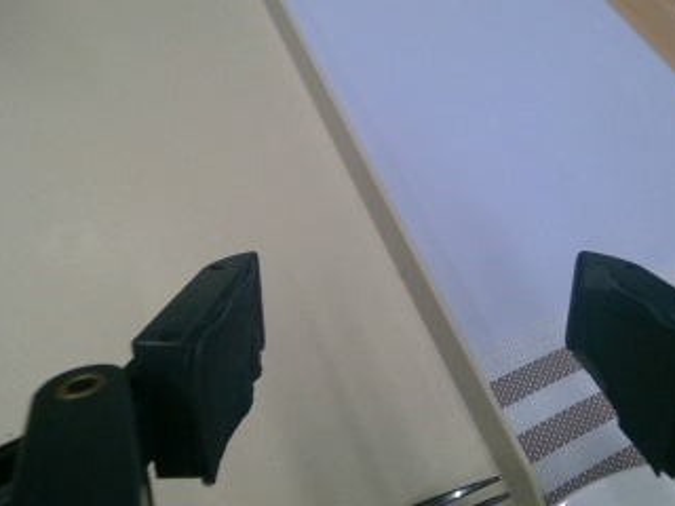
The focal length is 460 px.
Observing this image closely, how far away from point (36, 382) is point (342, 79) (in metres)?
0.204

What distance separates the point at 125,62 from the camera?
0.251 meters

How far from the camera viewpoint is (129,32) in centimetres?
26.2

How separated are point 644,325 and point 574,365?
0.134 meters

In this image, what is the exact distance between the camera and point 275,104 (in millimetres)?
244

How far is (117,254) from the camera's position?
0.200 m

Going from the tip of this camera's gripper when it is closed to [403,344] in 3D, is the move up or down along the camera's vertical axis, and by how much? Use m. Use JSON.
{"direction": "down", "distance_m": 0.032}

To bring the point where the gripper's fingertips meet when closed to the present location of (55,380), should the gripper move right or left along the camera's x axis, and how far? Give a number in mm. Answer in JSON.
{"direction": "left", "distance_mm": 58}

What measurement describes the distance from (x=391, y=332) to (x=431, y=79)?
159 mm

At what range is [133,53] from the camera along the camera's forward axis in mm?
254

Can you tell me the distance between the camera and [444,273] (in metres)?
0.209

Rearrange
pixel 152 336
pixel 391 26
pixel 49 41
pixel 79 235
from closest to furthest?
pixel 152 336 → pixel 79 235 → pixel 49 41 → pixel 391 26

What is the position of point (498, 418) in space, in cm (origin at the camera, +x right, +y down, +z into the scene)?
(6.1, 6.3, 16.9)

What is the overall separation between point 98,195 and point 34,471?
0.183 meters

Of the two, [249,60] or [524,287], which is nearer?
[524,287]

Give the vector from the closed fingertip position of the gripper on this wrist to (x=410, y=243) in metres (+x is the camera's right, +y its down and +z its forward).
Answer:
(0.014, -0.011, 0.087)

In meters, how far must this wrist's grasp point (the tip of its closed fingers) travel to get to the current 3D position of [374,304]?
0.087

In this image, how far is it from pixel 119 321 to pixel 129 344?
0.011 m

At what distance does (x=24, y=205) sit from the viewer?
20.7 cm

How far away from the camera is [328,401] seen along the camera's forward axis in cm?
17.8

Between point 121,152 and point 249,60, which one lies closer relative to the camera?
point 121,152

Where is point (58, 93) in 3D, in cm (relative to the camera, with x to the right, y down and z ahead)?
(-13.8, -7.9, 23.7)

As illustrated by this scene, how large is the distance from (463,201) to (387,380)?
0.099 m

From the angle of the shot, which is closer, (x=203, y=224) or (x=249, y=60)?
(x=203, y=224)

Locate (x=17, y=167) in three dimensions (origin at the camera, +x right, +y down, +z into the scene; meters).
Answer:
(-0.142, -0.038, 0.216)

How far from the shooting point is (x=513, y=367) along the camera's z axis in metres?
0.189

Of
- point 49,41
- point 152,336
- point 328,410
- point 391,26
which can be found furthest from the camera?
point 391,26
